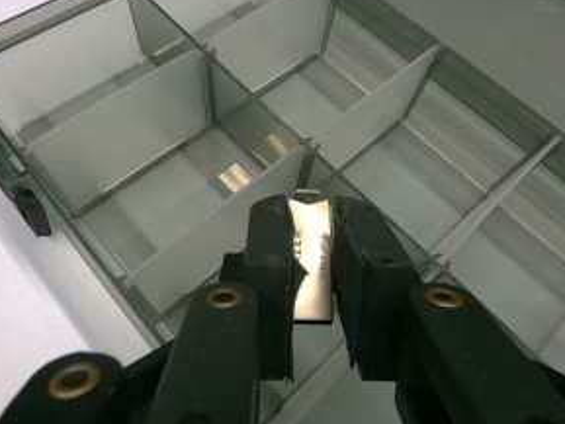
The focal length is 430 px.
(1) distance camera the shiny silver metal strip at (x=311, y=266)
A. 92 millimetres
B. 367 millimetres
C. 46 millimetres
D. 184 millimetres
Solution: A.
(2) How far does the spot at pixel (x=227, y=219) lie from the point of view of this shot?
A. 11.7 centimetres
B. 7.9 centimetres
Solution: A.
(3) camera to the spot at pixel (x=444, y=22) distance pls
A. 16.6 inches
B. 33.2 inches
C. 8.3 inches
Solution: C.
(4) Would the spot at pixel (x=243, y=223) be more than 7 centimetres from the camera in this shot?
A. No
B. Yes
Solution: B.
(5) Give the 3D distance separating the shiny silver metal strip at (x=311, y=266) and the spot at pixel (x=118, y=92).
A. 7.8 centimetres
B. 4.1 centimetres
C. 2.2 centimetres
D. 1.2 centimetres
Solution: A.
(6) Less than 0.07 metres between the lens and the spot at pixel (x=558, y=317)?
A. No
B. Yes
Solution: A.
